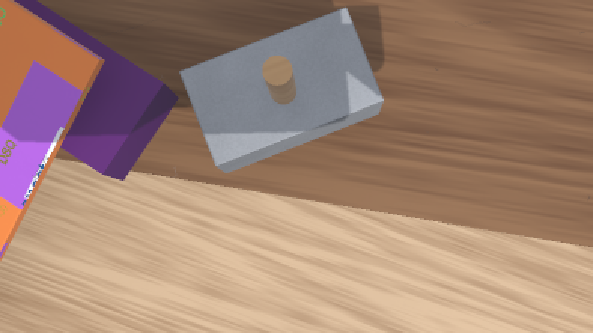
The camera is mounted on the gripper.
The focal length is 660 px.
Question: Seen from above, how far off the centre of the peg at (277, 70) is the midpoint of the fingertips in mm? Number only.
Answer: 74

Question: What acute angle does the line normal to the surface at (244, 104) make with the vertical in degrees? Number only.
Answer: 0

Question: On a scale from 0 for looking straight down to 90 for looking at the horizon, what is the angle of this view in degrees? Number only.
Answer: 7

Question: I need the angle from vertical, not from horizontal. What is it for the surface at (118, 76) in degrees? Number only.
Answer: 90

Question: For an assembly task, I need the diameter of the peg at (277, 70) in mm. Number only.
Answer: 9

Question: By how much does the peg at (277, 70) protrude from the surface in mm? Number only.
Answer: 27

